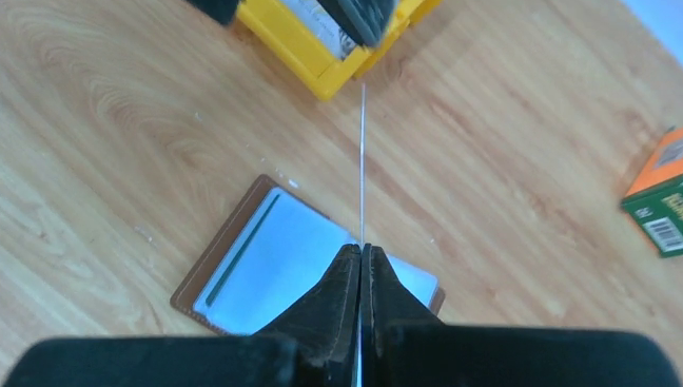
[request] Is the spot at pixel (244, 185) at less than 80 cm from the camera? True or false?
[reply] true
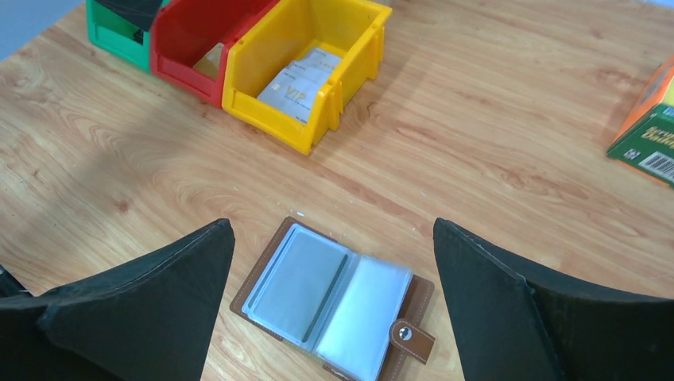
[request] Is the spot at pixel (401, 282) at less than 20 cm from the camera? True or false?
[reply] false
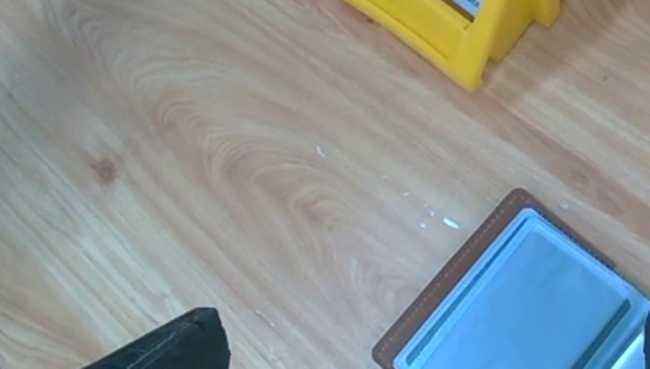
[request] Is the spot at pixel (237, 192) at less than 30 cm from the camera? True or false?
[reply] false
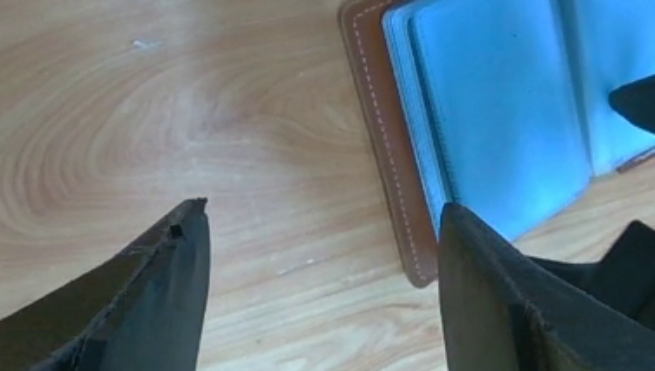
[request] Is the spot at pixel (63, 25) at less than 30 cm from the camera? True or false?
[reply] true
